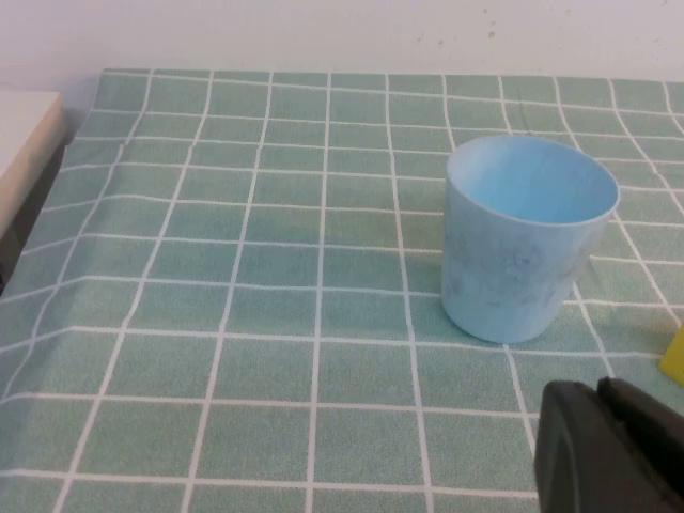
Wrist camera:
So which is further, the spot at column 5, row 250 or the cup at column 526, row 251?
spot at column 5, row 250
Estimate how far the spot at column 403, row 129 lies from the cup at column 526, row 251 in the physical scene. In meters, please. Digits only.
0.224
Estimate depth: the spot at column 619, row 424. In meters, please. Digits only.
0.096
how much deeper in the frame is the spot at column 571, row 317 than the spot at column 402, row 453
In meters, please. Digits only.
0.072
Who's farther from the camera here, the spot at column 185, row 426 or the spot at column 403, row 129?
spot at column 403, row 129
Quick one: depth of the spot at column 564, row 217? In meters, please. Digits only.
0.339
what's the real distance the spot at column 5, row 250 to the spot at column 571, row 317
In meters, please. Digits only.
0.345
